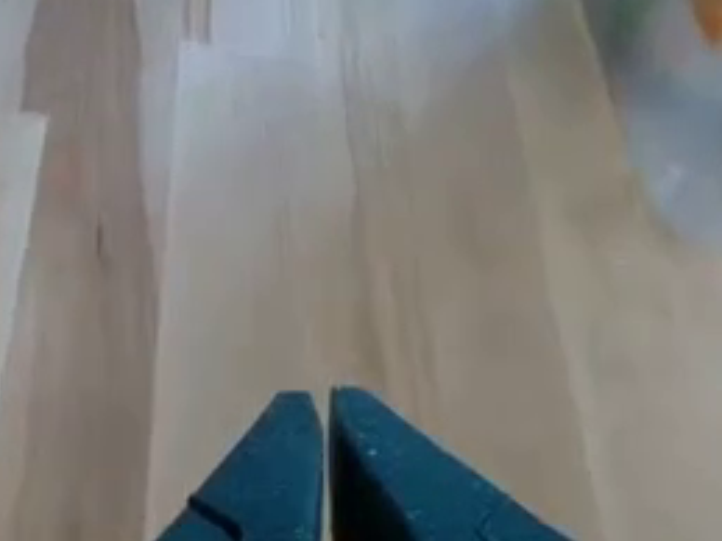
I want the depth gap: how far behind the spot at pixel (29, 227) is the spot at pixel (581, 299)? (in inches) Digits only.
1.8
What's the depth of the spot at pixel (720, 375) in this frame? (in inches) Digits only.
12.8
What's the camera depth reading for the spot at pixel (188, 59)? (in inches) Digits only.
13.5
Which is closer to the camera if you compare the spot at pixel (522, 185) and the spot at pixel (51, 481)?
spot at pixel (51, 481)
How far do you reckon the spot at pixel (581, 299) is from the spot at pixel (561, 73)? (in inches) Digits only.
4.6
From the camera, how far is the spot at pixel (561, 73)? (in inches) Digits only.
15.6
